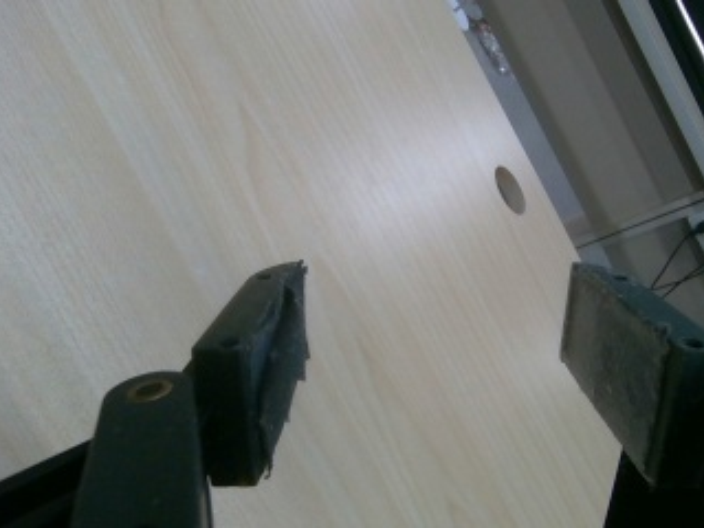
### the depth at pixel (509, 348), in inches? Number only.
13.8

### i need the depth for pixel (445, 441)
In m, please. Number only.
0.269

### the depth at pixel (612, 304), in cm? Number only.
8.3

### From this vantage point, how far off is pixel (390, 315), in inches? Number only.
10.8

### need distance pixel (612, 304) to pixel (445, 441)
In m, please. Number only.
0.209

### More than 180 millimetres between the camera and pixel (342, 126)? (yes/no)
yes

